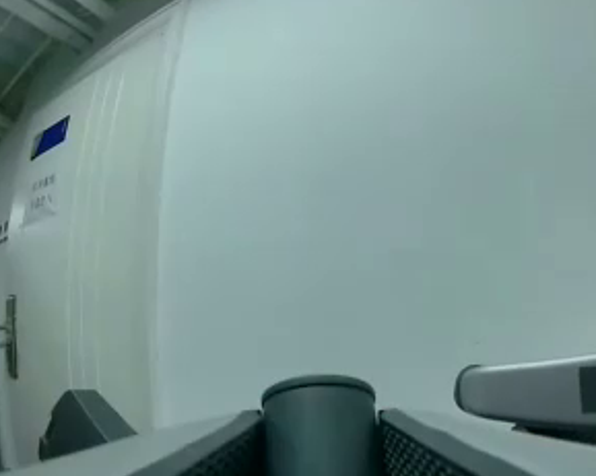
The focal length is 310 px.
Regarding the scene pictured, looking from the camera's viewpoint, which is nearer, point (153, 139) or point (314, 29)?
point (314, 29)

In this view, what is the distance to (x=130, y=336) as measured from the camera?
0.763 metres

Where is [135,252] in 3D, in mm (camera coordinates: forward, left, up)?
(807, 445, -34)

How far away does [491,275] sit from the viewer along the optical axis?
470 millimetres

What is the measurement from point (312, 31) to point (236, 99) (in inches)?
10.25

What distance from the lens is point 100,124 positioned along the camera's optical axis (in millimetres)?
1021

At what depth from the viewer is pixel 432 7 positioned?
2.013 ft

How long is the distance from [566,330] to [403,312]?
288mm

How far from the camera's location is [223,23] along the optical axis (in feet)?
2.856

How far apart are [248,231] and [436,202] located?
1.270 feet

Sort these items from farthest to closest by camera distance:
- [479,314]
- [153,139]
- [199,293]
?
1. [153,139]
2. [199,293]
3. [479,314]

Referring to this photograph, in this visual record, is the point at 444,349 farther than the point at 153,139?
No

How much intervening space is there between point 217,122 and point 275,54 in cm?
23.0

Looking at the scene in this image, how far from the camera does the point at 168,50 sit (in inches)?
37.45

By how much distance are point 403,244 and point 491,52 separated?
0.461 m

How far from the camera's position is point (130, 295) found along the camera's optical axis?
0.787 metres

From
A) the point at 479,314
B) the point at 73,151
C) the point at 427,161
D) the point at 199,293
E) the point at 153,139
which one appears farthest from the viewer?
the point at 73,151

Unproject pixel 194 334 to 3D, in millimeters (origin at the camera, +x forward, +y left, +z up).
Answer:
(680, 239, -219)

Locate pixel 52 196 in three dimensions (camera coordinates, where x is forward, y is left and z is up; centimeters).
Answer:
(107.4, 96.7, 17.7)

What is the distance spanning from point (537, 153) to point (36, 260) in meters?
1.610

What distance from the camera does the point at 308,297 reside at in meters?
0.591

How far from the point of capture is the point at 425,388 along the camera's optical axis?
473 millimetres

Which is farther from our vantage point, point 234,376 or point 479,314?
point 234,376
